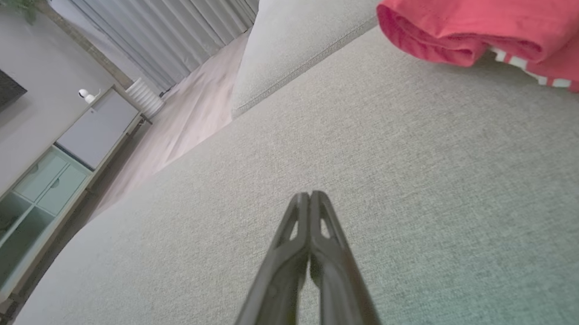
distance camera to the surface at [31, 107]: 2.5 metres
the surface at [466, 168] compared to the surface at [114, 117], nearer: the surface at [466, 168]
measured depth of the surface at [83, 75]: 3.1 metres
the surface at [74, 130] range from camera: 2.4 metres
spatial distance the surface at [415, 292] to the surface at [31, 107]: 3.2 metres
